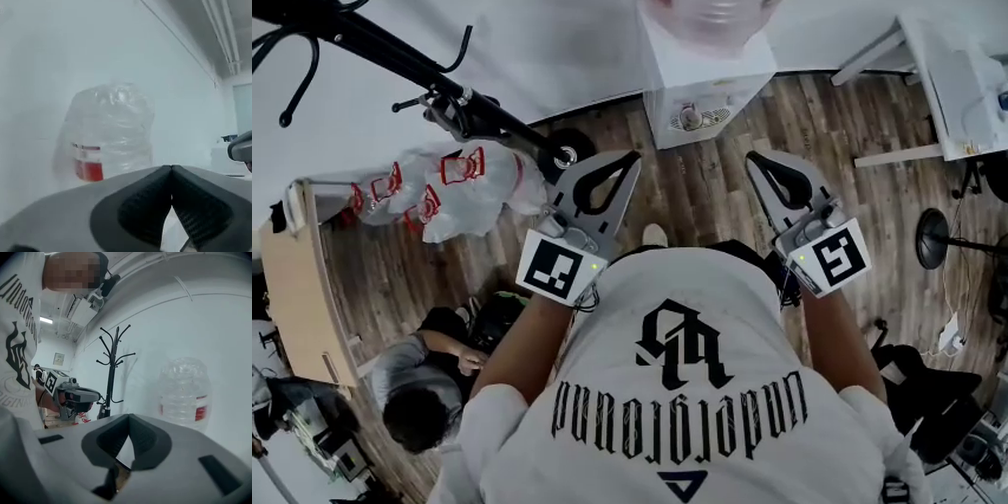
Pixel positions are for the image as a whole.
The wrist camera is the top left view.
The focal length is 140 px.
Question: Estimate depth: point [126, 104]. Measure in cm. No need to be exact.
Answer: About 39 cm from the camera.

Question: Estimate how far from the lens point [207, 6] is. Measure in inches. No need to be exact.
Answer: 46 in, roughly.

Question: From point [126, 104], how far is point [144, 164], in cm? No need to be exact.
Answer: 20 cm or so.

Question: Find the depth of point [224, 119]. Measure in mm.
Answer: Point [224, 119] sits about 2951 mm away.

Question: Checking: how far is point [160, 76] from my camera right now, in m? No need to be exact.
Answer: It's roughly 1.02 m from the lens.

